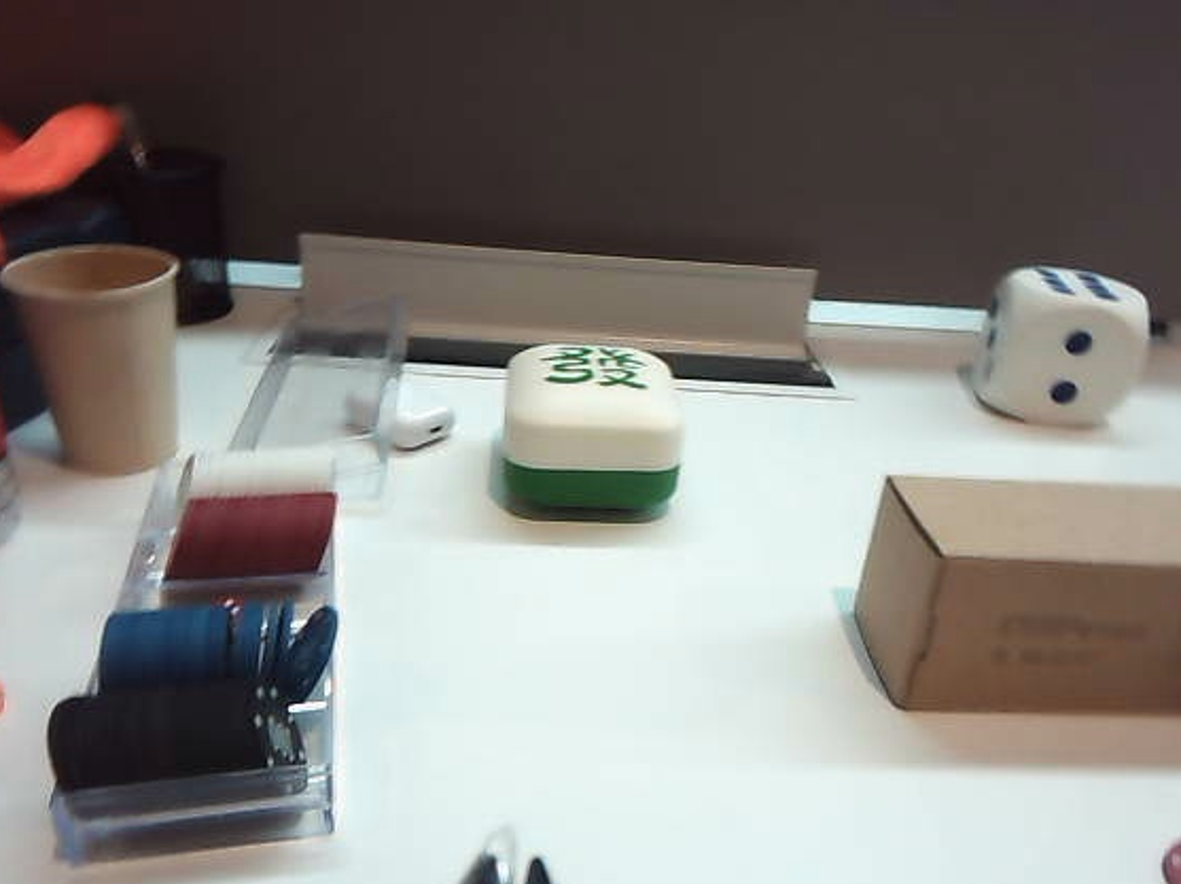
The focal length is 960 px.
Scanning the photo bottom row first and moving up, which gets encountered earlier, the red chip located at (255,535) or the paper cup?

the red chip

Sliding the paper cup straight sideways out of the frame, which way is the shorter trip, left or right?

left

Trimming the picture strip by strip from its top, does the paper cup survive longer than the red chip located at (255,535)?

no

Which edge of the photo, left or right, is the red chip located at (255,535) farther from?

right

